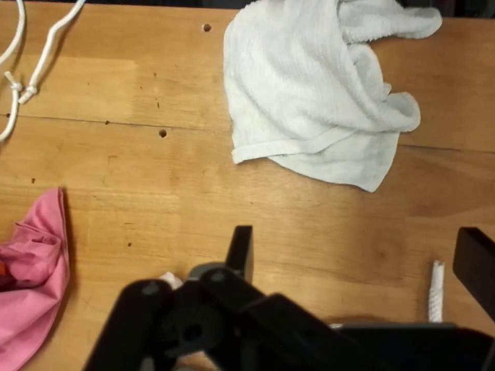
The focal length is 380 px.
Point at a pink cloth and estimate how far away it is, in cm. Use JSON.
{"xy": [19, 309], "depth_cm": 38.0}
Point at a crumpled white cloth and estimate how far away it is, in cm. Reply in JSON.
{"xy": [303, 82], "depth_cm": 39.3}
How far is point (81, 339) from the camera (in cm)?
44.0
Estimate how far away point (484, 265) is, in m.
0.14
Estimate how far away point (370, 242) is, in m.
0.41
